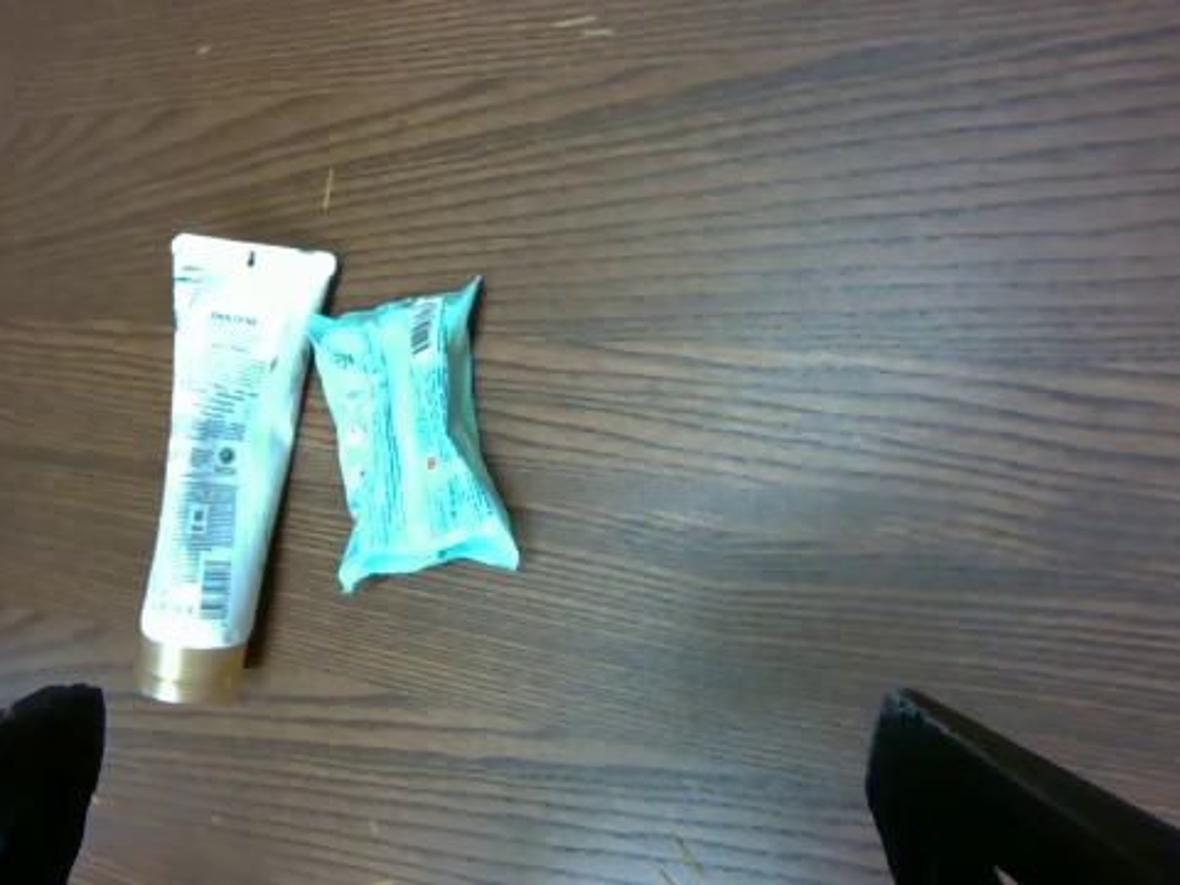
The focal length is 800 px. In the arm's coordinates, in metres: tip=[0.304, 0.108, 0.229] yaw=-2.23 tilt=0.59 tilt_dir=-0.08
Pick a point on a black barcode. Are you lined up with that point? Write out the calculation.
Black barcode: pixel (424, 308)
Going straight down, the gripper lands at: (688, 561)
Gap right in the picture ≈ -0.109 m
Gap up in the picture ≈ 0.107 m
Picture right, in the arm's axes = (cos(yaw), sin(yaw)) = (cos(-2.23), sin(-2.23)) = (-0.612, -0.790)
Picture up, in the arm's axes = (-sin(yaw), cos(yaw)) = (0.790, -0.612)
Move = gap right * picture right + gap up * picture up = -0.109 * (-0.612, -0.790) + 0.107 * (0.790, -0.612) = (0.151, 0.021) m
New position = tip + move = (0.304, 0.108) + (0.151, 0.021) = (0.455, 0.129) m
Length of the move = sqrt(0.151^2 + 0.021^2) = 0.152 m
Lined up (within 0.02 m)? 0.152 >= 0.02, so no
